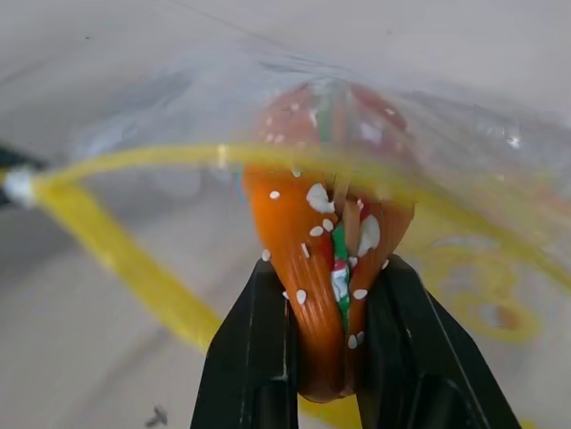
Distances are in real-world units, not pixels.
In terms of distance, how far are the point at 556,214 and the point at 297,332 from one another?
152mm

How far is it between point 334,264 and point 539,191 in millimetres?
149

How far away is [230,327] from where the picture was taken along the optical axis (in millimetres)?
64

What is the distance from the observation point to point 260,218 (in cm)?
7.4

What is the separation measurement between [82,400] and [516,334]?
16.8 centimetres

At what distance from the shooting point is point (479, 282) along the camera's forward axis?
15.2 cm

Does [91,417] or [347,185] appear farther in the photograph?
[91,417]

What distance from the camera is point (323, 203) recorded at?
0.070m

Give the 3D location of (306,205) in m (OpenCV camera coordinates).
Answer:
(0.004, -0.002, 0.070)

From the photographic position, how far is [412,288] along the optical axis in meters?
0.070

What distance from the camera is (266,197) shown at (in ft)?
0.240

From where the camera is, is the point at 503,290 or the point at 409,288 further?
the point at 503,290

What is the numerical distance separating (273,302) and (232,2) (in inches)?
12.62

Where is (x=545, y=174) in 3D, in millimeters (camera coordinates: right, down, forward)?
(122, -19, 176)

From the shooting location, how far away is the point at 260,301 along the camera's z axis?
6.9 centimetres

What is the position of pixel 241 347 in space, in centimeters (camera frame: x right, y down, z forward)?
(-0.7, 2.2, 6.1)

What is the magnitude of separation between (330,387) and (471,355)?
0.080 ft

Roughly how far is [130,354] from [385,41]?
24.0 centimetres

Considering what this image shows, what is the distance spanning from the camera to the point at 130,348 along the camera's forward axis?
0.499ft

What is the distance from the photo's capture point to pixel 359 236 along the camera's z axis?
0.230ft

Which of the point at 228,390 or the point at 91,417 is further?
the point at 91,417
